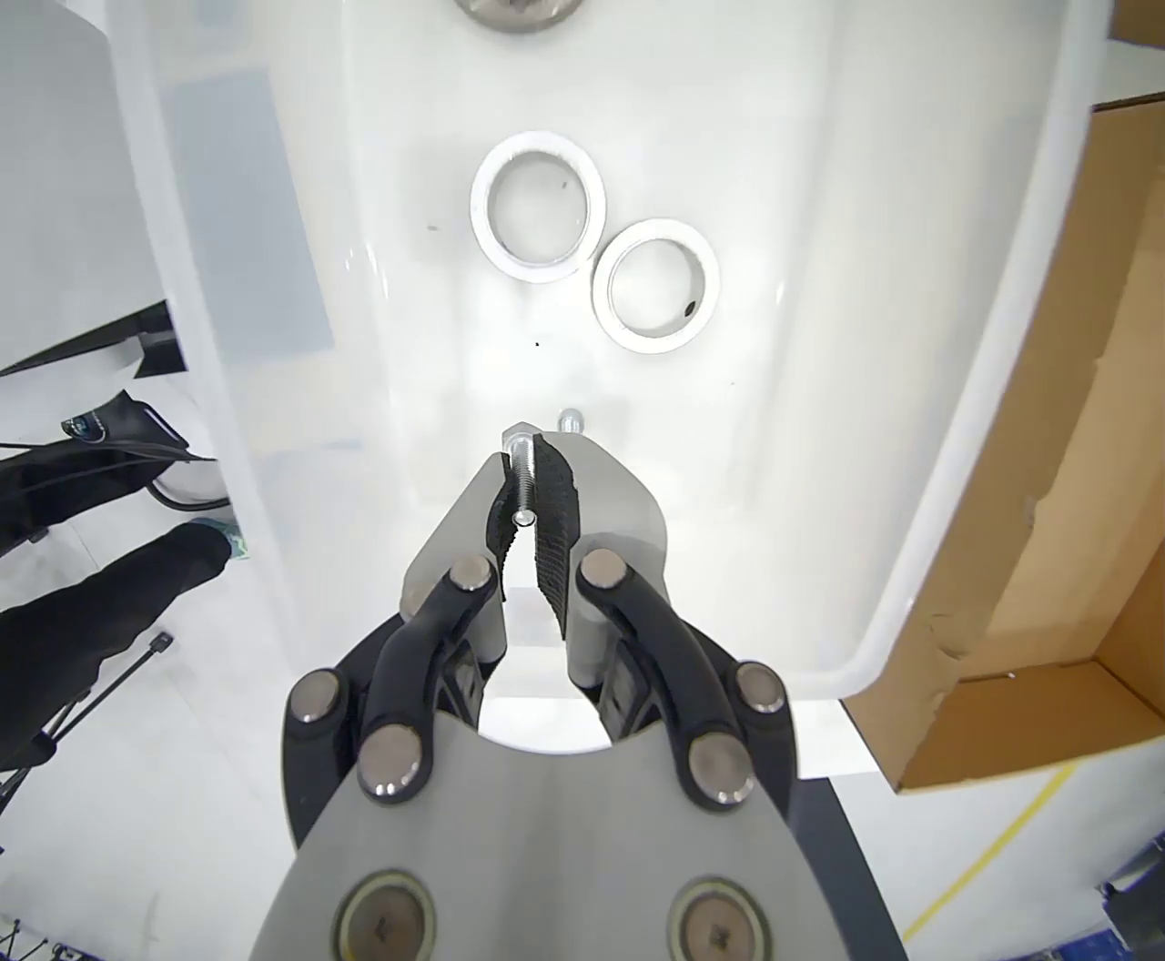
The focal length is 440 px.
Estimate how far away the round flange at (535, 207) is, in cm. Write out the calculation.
True size ≈ 4.8 cm
Edges: (471, 207), (605, 207)
Size in the image = 605 - 471 = 134 px
Depth = focal length × true size / size in the image = 440 × 4.8 / 134 = 15.8 cm
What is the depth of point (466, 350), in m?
0.192
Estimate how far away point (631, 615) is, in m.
0.078
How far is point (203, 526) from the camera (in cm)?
102.6
